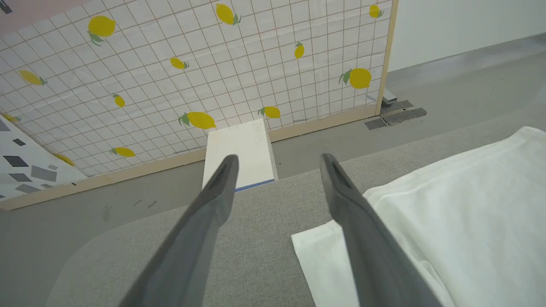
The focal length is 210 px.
What distance separates the spot at pixel (463, 243) from the camera? Measure in inches. A rough figure will do. 8 inches
So how far away from us is the floor located at (426, 89) in this picture? Measure in inches. A rough figure will do. (Use "n/a" if it's out of view.) 37 inches
The spot at pixel (94, 201) is how far from the camera? Measure in inches. A rough figure will do. 36 inches
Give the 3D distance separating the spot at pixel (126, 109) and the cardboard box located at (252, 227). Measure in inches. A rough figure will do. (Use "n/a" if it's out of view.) n/a
